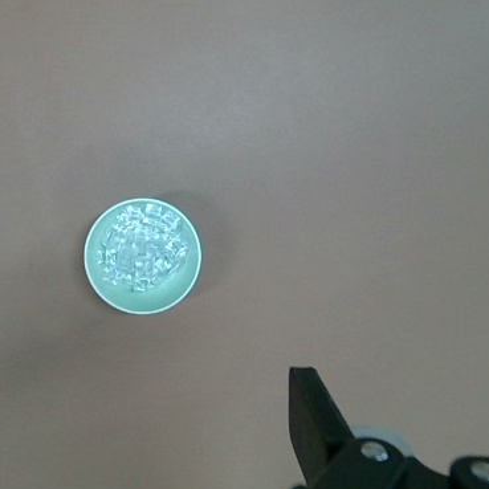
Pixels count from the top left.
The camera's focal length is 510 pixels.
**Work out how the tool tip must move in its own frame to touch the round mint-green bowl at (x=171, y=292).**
Right 1.4 cm, down 10.8 cm and forward 42.8 cm.

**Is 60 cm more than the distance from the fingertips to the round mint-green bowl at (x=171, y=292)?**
Yes.

